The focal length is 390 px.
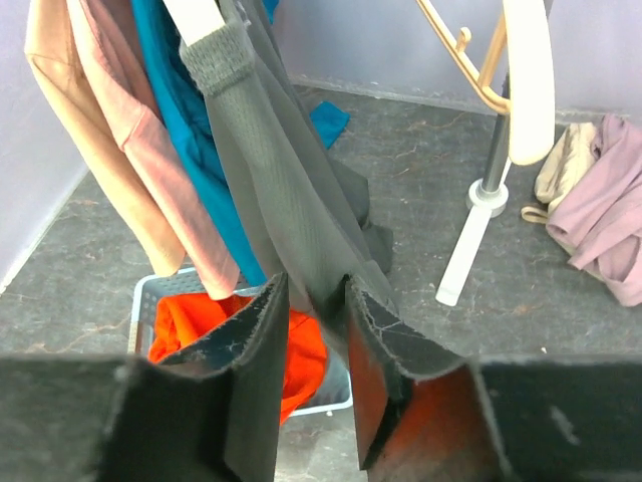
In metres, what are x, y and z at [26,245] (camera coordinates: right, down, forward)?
(-0.577, 0.007, 0.760)

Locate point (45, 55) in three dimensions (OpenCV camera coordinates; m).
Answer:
(-0.189, -0.128, 0.266)

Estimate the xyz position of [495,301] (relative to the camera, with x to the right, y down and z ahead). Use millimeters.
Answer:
(240, 82, 537)

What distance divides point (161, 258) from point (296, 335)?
0.202m

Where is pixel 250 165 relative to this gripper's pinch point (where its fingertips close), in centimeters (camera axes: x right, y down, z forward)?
(-1.8, -3.9, -3.9)

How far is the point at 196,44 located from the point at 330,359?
46.8 cm

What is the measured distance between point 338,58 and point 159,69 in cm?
50.7

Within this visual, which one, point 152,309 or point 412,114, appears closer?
point 152,309

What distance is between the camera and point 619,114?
607 mm

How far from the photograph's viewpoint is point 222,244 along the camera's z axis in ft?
1.281

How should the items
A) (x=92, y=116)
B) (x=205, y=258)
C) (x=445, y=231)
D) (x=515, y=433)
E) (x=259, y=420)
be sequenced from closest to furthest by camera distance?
(x=515, y=433)
(x=259, y=420)
(x=92, y=116)
(x=205, y=258)
(x=445, y=231)

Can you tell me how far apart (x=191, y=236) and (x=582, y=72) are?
601 millimetres

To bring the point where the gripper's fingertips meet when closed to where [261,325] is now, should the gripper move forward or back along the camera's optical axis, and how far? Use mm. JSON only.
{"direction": "back", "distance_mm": 55}

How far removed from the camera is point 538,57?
0.192m

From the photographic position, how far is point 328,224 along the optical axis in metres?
0.134

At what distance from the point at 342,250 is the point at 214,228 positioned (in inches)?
10.25

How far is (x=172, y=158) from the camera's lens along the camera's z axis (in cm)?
31.7

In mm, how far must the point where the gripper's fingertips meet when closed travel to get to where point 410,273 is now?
449

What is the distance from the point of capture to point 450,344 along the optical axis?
1.715ft

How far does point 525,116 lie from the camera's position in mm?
202

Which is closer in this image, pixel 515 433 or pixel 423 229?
pixel 515 433

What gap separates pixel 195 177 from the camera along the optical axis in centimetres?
32.0

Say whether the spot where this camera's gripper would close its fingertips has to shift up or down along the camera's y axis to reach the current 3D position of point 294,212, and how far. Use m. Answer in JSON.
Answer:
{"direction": "up", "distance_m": 0.026}

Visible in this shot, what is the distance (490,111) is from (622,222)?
0.291 m

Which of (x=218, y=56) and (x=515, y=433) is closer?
(x=515, y=433)

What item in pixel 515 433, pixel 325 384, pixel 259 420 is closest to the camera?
pixel 515 433

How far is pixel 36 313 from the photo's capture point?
66.9 centimetres
